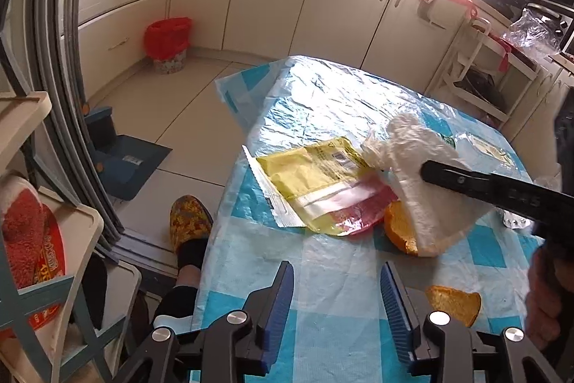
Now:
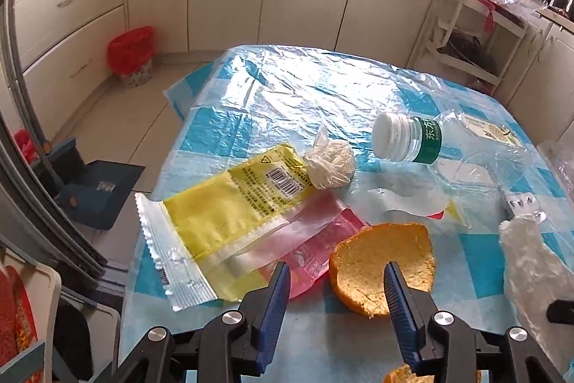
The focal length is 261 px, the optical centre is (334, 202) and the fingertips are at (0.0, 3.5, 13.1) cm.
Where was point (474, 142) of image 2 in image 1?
[478, 156]
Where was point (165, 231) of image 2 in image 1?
[263, 177]
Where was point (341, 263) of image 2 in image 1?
[395, 212]
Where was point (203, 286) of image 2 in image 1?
[295, 216]
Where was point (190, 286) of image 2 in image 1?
[286, 214]
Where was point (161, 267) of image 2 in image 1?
[268, 197]
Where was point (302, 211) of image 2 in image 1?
[358, 182]
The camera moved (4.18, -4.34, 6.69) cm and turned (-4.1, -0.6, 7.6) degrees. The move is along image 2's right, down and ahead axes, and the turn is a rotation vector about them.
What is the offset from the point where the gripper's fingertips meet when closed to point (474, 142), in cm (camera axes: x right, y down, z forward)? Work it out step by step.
In image 1: (478, 156)
Lens distortion: too large to triangulate
Depth ≈ 19.0 cm
Right of the camera ≈ 11.6 cm
Down from the camera ≈ -4.9 cm
From the fingertips = (right, down, depth) − fingertips = (11.6, -4.9, 19.0) − (0.0, 3.5, 13.1) = (11.6, -8.4, 5.9) cm
Would closing now pinch that exact spot? no
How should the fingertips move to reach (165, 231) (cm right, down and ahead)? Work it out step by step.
In image 1: (263, 177)
Lens distortion: too large to triangulate
Depth ≈ 12.7 cm
Right of the camera ≈ -9.7 cm
Down from the camera ≈ 1.7 cm
From the fingertips = (right, down, depth) − fingertips = (-9.7, 1.7, 12.7) − (0.0, 3.5, 13.1) = (-9.7, -1.8, -0.4) cm
Would closing now pinch that exact spot? no
